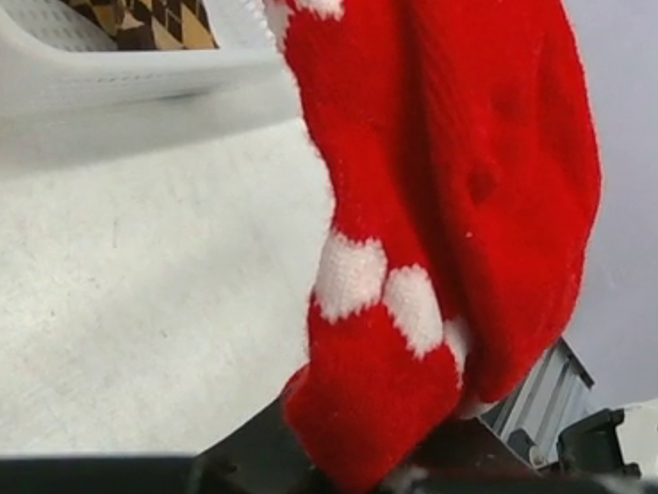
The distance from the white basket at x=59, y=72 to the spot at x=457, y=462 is 0.371 metres.
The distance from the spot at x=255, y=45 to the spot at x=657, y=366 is 0.592 metres.
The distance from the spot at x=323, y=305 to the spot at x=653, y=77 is 0.752 metres.
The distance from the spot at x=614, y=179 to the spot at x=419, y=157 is 0.765 metres.
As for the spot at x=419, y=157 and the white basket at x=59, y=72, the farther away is the white basket at x=59, y=72.
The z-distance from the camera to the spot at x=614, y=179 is 0.764 metres.
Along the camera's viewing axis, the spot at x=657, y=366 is 0.814 metres out.
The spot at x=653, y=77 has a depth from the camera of 0.709 metres.
